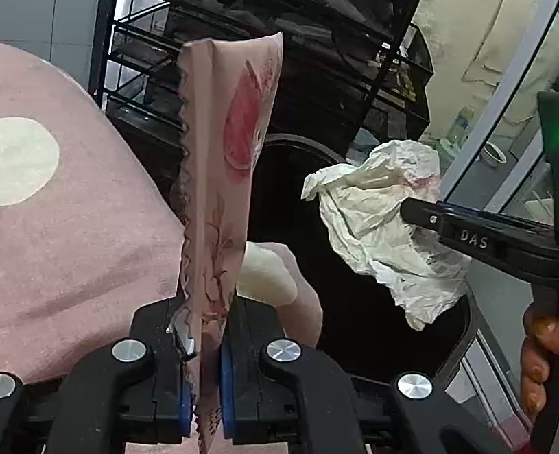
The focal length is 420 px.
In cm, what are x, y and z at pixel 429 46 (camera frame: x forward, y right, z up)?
(163.8, 68.3, 74.6)

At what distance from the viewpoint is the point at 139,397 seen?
0.07 m

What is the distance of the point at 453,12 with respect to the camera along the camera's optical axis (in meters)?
1.53

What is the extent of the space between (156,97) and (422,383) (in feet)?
2.54

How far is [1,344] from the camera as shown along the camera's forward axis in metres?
0.15

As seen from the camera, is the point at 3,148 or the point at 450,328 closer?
the point at 3,148

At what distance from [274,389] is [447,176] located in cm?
131.7

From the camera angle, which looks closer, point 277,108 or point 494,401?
point 277,108

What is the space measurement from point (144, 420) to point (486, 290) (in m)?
1.32

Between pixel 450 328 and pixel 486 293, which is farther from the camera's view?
pixel 486 293

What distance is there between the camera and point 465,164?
120.3 centimetres

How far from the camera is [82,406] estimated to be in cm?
6.3

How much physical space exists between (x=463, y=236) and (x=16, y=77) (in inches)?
12.88

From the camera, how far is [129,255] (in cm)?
20.3

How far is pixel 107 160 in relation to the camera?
25.3cm

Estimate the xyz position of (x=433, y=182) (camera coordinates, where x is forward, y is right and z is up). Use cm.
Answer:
(32.0, 12.4, 3.2)

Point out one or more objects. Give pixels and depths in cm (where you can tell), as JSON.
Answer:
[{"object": "bag", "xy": [378, 217], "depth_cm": 30.8}, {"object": "pink printed wrapper", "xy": [230, 176]}]

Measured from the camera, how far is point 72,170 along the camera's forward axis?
22.9 cm
